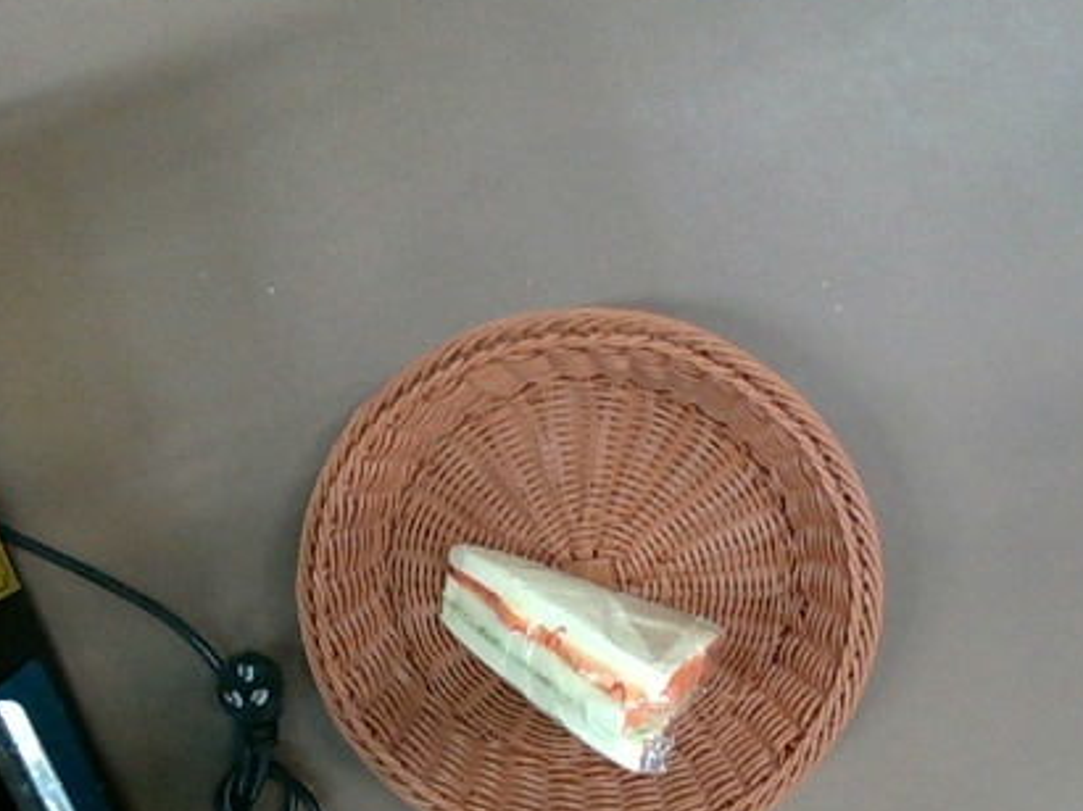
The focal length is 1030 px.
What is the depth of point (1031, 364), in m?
0.54
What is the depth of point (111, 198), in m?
0.51
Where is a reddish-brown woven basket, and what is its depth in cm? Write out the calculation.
Location: (615, 448)
Edges: (299, 584), (881, 584)
Span in the image = 881 − 299 = 582 px
True span ≈ 29.3 cm
Depth = focal length × true span ÷ span in the image = 1030 × 29.3 ÷ 582 = 51.9 cm
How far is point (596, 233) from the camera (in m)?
0.52
